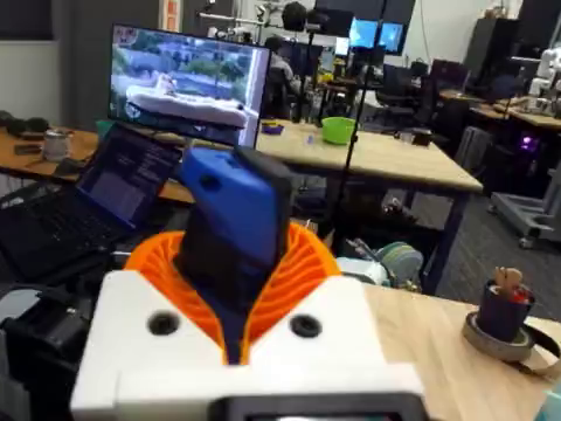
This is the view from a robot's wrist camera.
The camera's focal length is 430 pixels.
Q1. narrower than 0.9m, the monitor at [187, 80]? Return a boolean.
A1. true

